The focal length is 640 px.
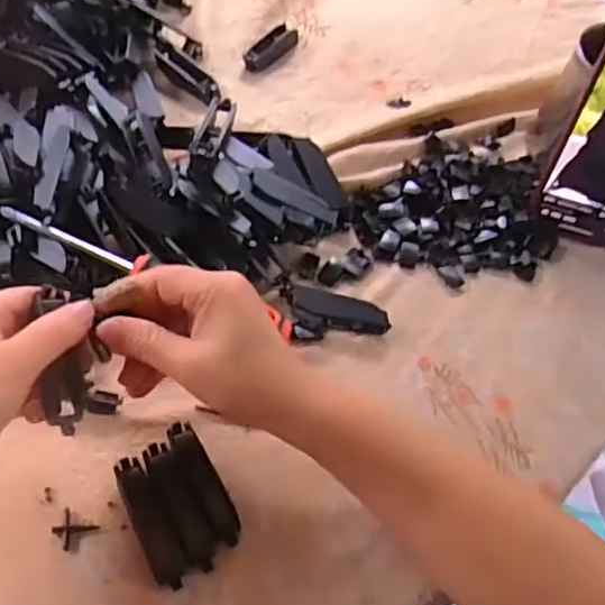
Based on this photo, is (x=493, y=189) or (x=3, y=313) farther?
(x=493, y=189)

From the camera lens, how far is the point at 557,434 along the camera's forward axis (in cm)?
41.9

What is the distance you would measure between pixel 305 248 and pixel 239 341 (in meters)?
0.175

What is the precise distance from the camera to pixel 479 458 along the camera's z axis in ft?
1.315

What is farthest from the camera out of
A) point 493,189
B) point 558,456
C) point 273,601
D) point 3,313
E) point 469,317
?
point 493,189

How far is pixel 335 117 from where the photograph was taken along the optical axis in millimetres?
545

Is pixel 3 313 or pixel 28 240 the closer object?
pixel 3 313

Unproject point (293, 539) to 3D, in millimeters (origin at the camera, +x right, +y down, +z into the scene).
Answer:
(-6, 134, 352)

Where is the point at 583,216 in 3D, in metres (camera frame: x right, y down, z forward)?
(0.201, -0.061, 0.497)

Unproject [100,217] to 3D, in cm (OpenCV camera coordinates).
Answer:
(-14.3, -5.9, 44.2)

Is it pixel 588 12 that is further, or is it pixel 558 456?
pixel 588 12

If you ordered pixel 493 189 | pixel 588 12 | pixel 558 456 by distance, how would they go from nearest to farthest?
pixel 558 456
pixel 493 189
pixel 588 12

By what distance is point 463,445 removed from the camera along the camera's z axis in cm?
40.4

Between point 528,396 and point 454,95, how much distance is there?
0.872ft

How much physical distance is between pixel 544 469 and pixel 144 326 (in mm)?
260

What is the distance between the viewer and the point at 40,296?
0.321m

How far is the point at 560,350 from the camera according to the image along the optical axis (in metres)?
0.454

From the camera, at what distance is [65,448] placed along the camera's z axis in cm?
36.3

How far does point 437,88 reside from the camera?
0.575m

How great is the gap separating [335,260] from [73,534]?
0.837 feet

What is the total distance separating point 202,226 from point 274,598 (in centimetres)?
24.3

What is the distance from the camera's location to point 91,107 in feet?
1.631

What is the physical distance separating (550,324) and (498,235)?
0.075m
